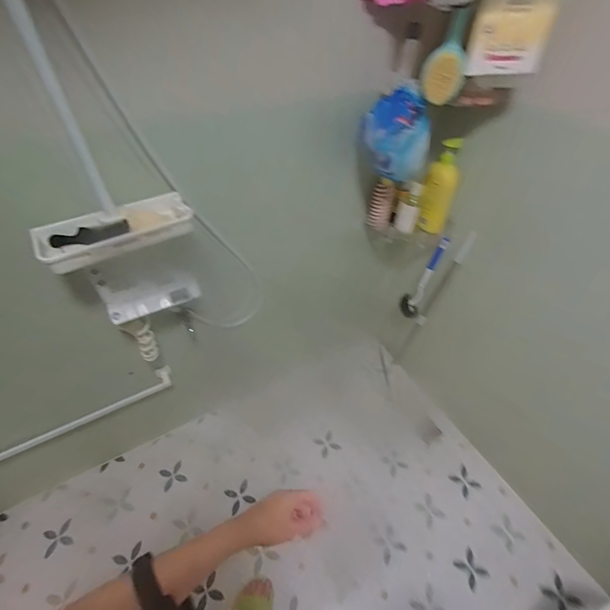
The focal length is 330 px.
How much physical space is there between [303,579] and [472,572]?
560mm

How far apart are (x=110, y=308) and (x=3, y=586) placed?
1.065 meters

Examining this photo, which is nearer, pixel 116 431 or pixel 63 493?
pixel 63 493

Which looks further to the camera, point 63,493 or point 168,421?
point 168,421

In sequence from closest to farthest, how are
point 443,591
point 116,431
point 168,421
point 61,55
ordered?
point 61,55
point 443,591
point 116,431
point 168,421

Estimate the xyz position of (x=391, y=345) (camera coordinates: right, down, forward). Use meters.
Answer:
(0.417, 0.192, 1.564)

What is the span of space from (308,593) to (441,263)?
1189 mm

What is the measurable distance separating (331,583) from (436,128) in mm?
1513

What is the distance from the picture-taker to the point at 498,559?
1118 millimetres

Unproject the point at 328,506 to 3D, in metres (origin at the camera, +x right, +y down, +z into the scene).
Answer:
(0.089, 0.755, 1.223)

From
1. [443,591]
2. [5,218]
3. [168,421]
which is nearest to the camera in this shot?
[5,218]

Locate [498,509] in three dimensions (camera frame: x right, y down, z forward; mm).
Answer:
(723, 763, 1217)

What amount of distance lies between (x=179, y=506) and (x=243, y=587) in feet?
1.124

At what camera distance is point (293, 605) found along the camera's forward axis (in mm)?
1036

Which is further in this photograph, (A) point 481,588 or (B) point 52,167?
(A) point 481,588

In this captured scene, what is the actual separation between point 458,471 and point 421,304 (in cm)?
69.0

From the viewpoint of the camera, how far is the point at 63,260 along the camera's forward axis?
57.4 centimetres

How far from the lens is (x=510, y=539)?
1.156 m

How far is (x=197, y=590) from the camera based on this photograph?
1.040m

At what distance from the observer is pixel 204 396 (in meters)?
1.780

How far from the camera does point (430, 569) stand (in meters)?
1.073

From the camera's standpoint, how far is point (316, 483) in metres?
1.281

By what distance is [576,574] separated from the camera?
3.553 feet
